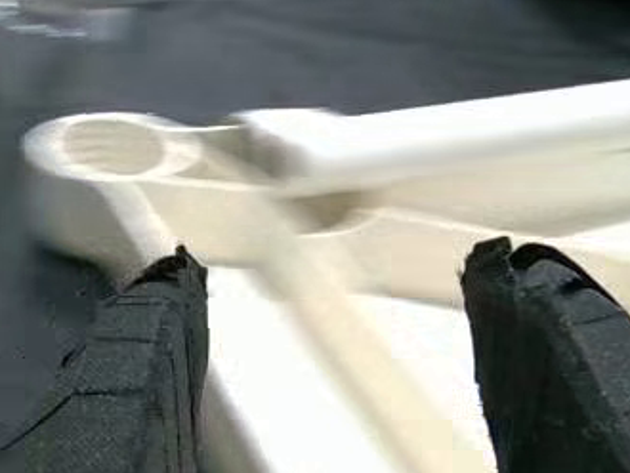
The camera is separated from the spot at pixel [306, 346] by 24.2 centimeters.
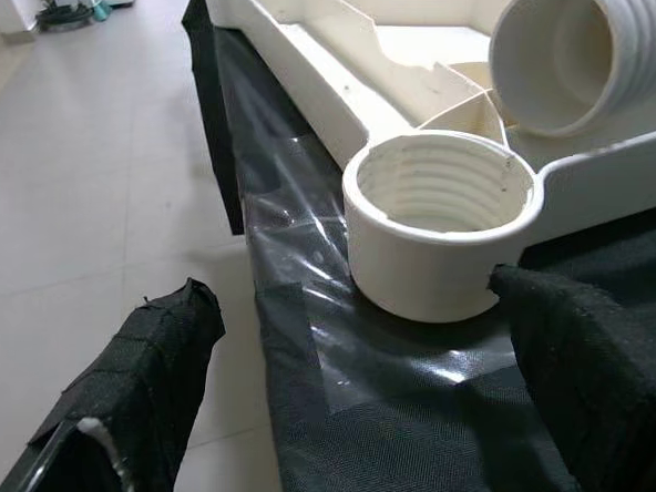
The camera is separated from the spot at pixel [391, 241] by 12.3 centimeters.
